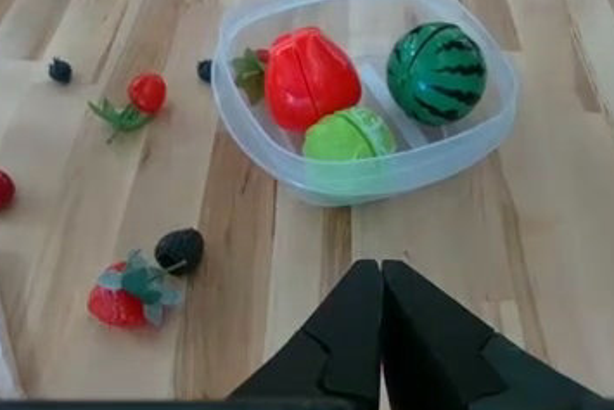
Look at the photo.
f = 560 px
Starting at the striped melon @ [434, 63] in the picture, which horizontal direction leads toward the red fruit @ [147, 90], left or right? left
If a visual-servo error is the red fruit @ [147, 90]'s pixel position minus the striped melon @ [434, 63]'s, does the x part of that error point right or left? left
